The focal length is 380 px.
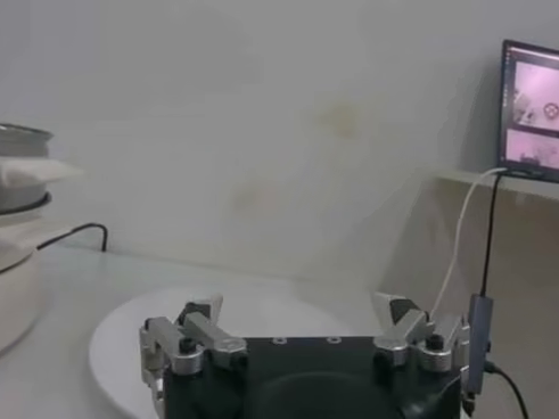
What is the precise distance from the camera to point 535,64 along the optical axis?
69.4 cm

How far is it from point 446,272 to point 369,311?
0.22m

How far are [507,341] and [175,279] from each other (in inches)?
26.58

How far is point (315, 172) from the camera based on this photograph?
719mm

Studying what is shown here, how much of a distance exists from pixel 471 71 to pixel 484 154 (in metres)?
0.16

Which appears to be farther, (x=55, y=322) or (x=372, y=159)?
(x=372, y=159)

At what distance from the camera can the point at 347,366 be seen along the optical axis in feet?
0.48

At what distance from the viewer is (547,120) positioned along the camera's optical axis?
680mm

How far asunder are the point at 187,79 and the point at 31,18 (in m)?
0.28

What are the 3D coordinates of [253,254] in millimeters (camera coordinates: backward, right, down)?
(-735, -52, 88)

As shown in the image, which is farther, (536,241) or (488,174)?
(536,241)

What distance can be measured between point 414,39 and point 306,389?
0.73 meters

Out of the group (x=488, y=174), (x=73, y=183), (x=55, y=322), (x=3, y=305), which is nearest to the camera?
(x=3, y=305)

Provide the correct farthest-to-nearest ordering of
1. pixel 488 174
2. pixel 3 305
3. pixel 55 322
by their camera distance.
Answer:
1. pixel 488 174
2. pixel 55 322
3. pixel 3 305

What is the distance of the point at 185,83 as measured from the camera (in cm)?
68.1

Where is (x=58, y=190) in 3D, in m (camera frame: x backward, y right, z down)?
(-0.690, -0.408, -0.034)

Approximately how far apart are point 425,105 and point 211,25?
0.42 m

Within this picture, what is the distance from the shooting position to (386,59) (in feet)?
2.30

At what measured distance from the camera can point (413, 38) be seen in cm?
70.0

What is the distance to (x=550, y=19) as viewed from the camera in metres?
0.72

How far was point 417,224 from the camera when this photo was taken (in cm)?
74.7

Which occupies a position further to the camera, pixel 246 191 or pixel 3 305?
pixel 246 191

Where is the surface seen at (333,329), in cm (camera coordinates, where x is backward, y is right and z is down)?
(-49.9, 7.1, 16.1)
